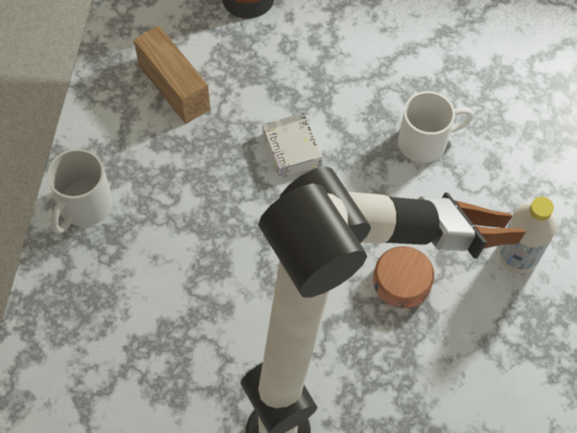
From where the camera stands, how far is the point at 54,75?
2452 mm

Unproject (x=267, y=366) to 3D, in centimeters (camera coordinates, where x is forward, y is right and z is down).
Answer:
(108.3, -2.2, 15.8)

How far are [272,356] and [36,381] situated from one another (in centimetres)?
49.3

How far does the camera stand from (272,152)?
5.071ft

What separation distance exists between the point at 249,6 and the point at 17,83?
3.197 feet

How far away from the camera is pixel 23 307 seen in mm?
1454

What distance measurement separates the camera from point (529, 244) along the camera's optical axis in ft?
4.592

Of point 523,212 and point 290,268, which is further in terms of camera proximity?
point 523,212

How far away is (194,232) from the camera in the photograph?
1510mm

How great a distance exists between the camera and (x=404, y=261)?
145.5 centimetres

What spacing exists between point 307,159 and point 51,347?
0.459 m

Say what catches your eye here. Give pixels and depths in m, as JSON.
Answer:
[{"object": "box", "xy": [291, 145], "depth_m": 1.545}, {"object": "bottle", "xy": [534, 237], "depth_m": 1.388}]

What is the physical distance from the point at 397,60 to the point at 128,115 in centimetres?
43.9

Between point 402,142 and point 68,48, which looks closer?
point 402,142

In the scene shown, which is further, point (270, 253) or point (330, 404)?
point (270, 253)

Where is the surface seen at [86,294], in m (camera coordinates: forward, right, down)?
(1.464, -0.288, 0.111)

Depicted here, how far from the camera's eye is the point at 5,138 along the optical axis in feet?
7.783

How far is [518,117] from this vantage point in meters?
1.606
